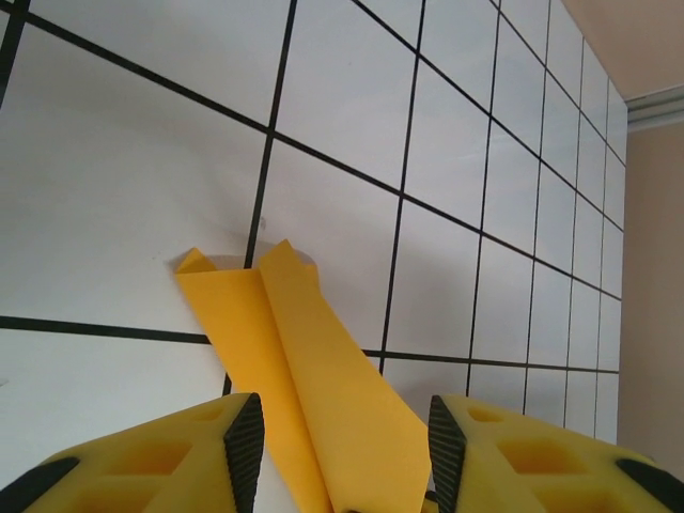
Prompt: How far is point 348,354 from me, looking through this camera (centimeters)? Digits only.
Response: 17

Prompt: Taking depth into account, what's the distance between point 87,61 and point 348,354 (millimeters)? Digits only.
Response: 147

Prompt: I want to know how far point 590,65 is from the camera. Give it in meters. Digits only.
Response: 0.53

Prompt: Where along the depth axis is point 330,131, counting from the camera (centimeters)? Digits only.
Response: 23

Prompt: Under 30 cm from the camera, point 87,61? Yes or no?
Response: yes

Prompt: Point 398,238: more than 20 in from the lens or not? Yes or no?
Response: no

